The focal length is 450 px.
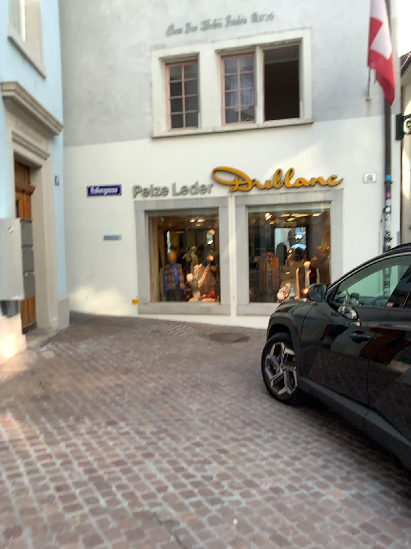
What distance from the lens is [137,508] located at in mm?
2449

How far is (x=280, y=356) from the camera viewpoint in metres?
4.64

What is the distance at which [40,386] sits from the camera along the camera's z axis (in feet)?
14.5

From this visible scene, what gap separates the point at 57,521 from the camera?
2.28m

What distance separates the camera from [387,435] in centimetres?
317

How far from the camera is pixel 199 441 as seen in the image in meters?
3.39

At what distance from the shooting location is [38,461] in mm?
2893

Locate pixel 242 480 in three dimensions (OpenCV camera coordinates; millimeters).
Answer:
(224, 1305, 2857)

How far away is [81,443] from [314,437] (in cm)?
184

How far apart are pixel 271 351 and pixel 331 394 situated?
1.34 metres

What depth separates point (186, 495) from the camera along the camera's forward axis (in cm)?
262

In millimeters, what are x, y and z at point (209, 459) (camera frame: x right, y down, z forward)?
(24, 1277, 3117)

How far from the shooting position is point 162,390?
4562 millimetres

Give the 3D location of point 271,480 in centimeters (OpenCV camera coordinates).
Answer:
(42, 132, 290)
